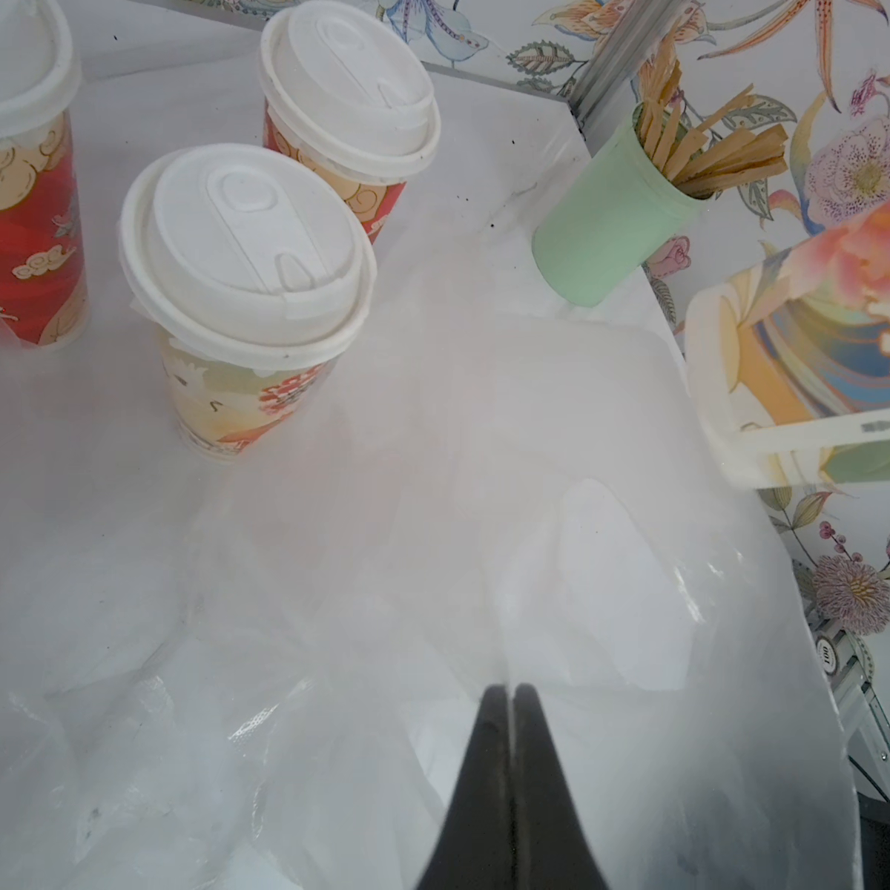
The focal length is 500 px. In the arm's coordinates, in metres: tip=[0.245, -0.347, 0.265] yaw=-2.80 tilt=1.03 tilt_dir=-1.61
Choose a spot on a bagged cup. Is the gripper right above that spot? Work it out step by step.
Bagged cup: pixel (245, 248)
Spot straight below the gripper: (282, 702)
Offset right in the picture ≈ -0.068 m
Offset up in the picture ≈ 0.138 m
Picture right, in the arm's axes = (cos(yaw), sin(yaw)) = (cos(-2.80), sin(-2.80)) = (-0.942, -0.335)
Picture up, in the arm's axes = (-sin(yaw), cos(yaw)) = (0.335, -0.942)
Move = offset right × picture right + offset up × picture up = -0.068 × (-0.942, -0.335) + 0.138 × (0.335, -0.942) = (0.110, -0.107) m
New position = tip + move = (0.245, -0.347) + (0.110, -0.107) = (0.355, -0.454) m
Distance to move = √(0.110² + (-0.107)²) = 0.153 m
Lined up (within 0.02 m)? 0.153 ≥ 0.02, so no
